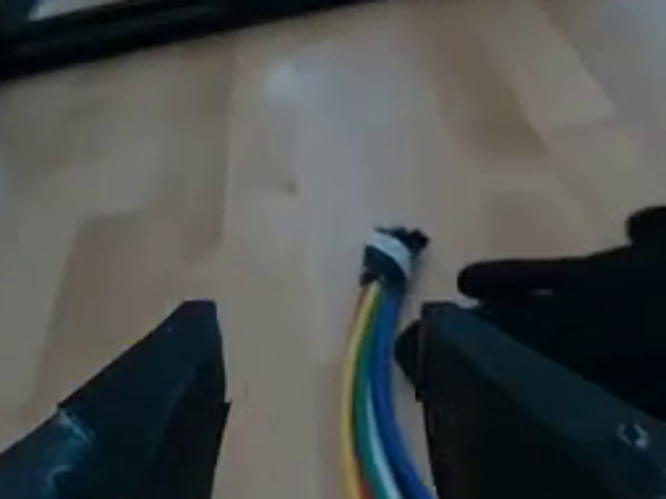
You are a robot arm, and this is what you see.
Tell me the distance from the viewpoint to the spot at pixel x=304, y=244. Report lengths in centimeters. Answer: 42.5cm
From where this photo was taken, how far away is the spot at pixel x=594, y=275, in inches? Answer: 12.2in
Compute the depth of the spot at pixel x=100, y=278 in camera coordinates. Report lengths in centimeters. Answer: 43.2cm
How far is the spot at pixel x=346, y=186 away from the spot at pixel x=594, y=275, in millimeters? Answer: 177mm
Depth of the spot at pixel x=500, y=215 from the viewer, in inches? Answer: 16.4in
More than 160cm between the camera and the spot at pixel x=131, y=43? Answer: no
